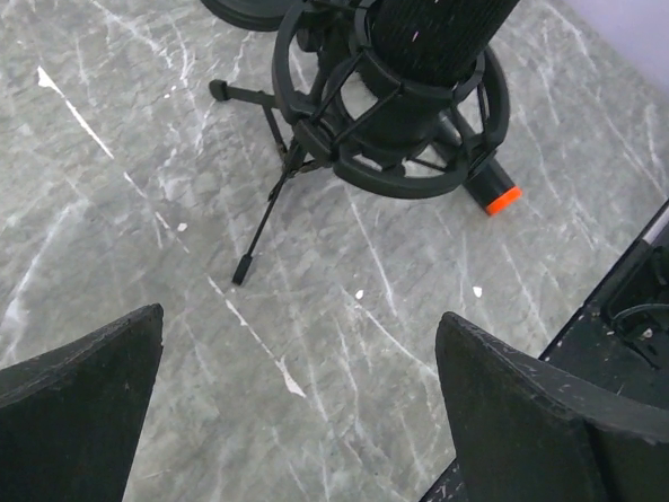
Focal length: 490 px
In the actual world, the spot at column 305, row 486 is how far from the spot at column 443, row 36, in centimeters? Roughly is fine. It's about 27 centimeters.
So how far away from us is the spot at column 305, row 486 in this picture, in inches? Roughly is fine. Somewhere near 12 inches.
